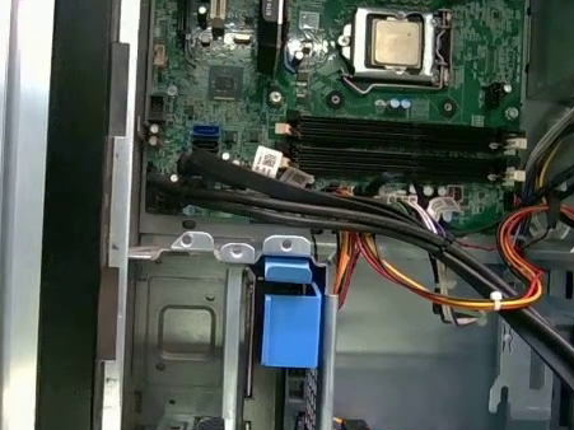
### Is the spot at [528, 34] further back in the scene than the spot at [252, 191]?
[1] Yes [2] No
[1] Yes

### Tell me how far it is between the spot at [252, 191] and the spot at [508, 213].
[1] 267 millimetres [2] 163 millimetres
[2] 163 millimetres

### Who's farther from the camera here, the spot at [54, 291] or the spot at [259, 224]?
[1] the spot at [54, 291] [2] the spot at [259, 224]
[2] the spot at [259, 224]

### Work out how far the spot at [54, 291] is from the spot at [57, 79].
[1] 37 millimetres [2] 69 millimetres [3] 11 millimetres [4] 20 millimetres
[2] 69 millimetres

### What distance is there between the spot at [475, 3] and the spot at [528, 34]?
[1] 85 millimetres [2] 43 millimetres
[2] 43 millimetres

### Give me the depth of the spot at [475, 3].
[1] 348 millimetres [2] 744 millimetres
[1] 348 millimetres

